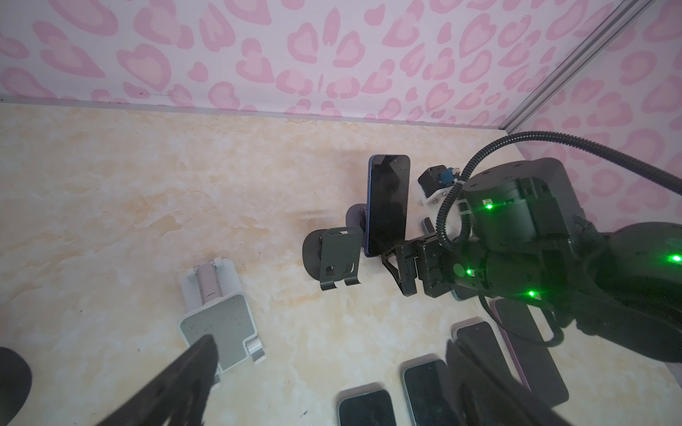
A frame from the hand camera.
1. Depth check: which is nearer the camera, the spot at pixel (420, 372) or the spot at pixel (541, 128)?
Comparing how far the spot at pixel (420, 372) and the spot at pixel (541, 128) are from the camera, the nearer is the spot at pixel (420, 372).
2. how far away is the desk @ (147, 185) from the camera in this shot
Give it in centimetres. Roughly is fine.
The camera sees the desk @ (147, 185) at a depth of 36 cm.
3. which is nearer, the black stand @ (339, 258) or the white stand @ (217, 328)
Between the black stand @ (339, 258) and the white stand @ (217, 328), the lens is nearest to the white stand.
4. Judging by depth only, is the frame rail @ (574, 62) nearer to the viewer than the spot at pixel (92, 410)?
no
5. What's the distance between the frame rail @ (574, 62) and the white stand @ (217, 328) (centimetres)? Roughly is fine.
The segment joining the frame rail @ (574, 62) and the white stand @ (217, 328) has a length of 88 cm.
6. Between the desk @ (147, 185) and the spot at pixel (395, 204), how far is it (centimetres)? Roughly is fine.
As the crow flies, the spot at pixel (395, 204) to the desk @ (147, 185) is 38 cm.
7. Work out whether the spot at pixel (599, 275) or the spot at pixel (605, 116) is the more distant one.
Of the pair the spot at pixel (599, 275) and the spot at pixel (605, 116), the one farther out is the spot at pixel (605, 116).
